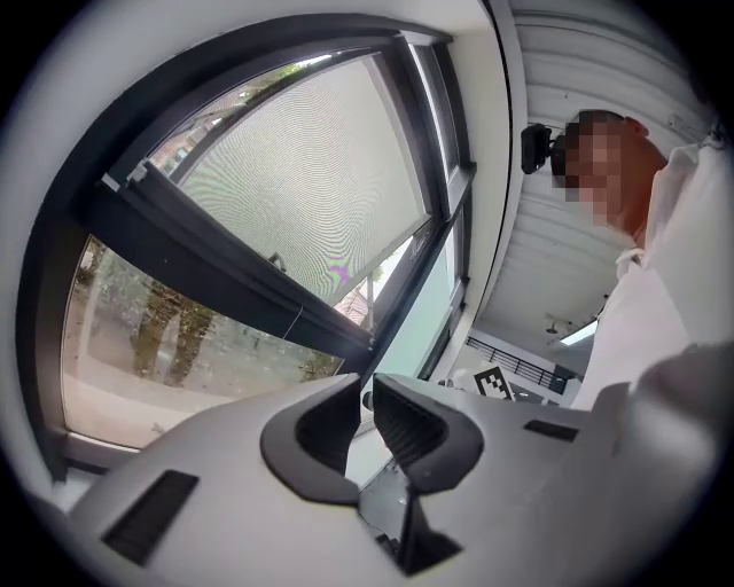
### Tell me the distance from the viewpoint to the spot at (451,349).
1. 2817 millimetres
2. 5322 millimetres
1

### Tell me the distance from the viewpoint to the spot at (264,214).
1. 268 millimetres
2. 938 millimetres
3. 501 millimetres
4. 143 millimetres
3

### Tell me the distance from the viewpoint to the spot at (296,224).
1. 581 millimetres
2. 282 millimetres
1

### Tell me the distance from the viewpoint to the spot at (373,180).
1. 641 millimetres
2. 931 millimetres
1

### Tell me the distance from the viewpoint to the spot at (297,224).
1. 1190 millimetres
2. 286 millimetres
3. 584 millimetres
3

